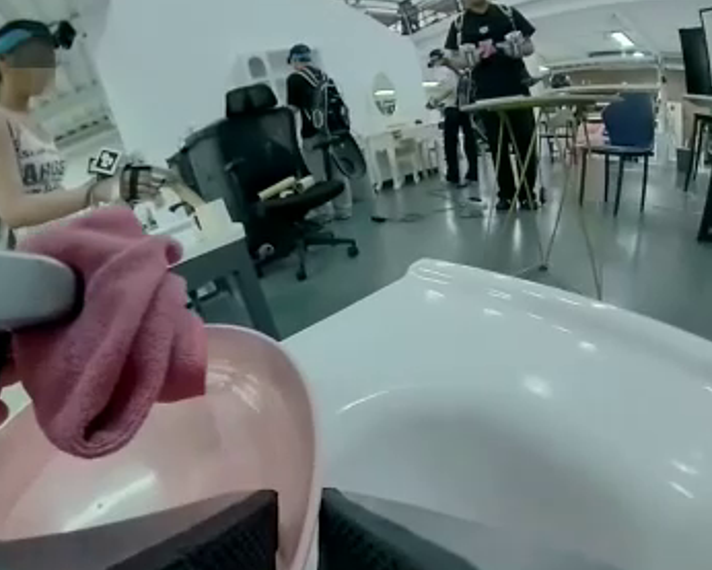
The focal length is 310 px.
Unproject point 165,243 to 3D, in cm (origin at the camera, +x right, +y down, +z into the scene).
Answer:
(-8.5, -2.1, 12.5)

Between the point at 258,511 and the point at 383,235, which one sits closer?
the point at 258,511

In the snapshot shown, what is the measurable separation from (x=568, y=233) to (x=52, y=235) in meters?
2.112

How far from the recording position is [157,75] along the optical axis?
213.2cm

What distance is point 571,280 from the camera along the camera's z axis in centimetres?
125.5

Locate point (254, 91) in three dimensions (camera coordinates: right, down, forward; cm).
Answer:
(-60.4, -127.5, 183.8)

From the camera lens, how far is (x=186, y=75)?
235.5cm

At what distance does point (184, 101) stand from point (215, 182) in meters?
1.102

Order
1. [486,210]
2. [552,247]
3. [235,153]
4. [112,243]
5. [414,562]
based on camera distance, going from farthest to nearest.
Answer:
[486,210], [235,153], [552,247], [112,243], [414,562]

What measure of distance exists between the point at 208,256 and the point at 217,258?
2.5cm

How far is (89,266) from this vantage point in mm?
97

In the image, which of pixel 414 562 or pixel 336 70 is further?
pixel 336 70

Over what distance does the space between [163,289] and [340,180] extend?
1.819 meters

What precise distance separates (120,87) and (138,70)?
0.244 m

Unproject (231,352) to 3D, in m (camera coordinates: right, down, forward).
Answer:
(-0.067, 0.036, 0.156)

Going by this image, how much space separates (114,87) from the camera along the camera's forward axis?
1840 millimetres

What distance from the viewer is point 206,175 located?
2077 millimetres

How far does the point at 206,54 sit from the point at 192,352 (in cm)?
351.9

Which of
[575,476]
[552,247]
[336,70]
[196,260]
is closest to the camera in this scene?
[575,476]

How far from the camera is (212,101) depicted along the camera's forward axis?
259.3 centimetres

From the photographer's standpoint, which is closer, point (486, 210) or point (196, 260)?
point (196, 260)

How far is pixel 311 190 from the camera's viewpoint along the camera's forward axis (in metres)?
1.814

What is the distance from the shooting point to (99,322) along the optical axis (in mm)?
92
